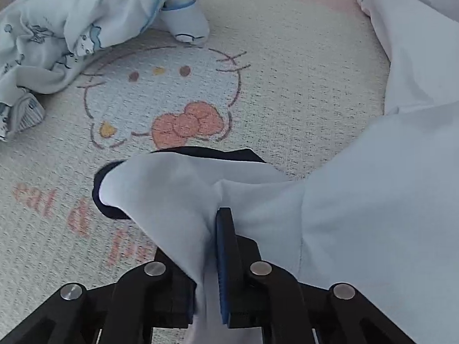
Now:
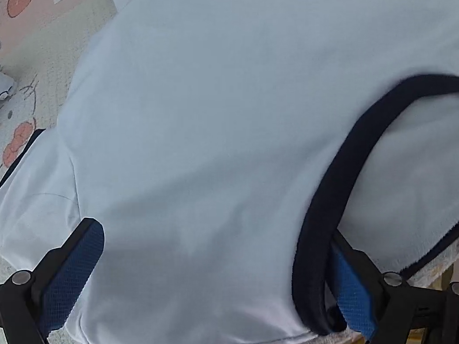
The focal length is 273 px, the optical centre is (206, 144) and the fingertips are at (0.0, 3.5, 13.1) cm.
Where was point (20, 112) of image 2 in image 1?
[205, 83]
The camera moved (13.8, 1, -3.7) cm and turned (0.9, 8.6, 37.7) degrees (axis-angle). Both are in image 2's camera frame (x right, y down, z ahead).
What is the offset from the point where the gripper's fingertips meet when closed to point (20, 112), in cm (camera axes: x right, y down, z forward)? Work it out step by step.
Same point in image 1: (205, 83)
Lens distortion: too large to triangulate
Estimated depth ~ 23.3 cm
Right of the camera ~ -19.3 cm
Down from the camera ~ -3.3 cm
From the fingertips = (right, down, depth) - fingertips = (-19.3, -3.3, 23.3) - (0.0, 3.5, 13.1) = (-19.3, -6.8, 10.2) cm
Between the fingers? no
